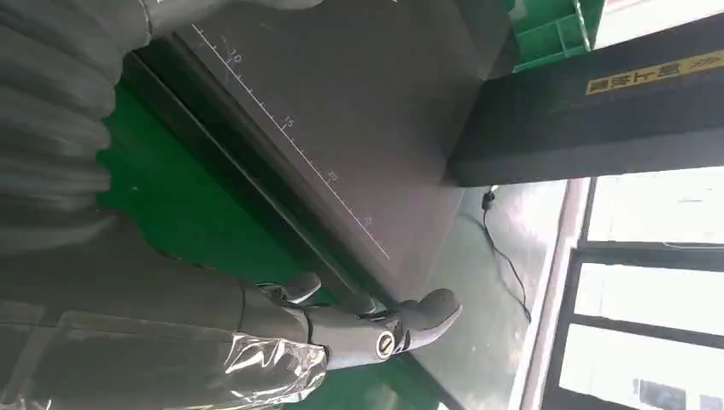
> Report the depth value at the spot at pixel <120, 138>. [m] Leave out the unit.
0.232
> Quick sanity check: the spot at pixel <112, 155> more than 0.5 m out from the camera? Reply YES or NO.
NO
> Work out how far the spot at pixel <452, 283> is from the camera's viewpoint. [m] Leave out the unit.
0.412
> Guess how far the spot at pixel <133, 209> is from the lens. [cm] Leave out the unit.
23.6
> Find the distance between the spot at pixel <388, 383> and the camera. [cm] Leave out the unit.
38.9
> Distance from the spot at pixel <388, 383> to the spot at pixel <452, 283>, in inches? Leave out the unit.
5.0
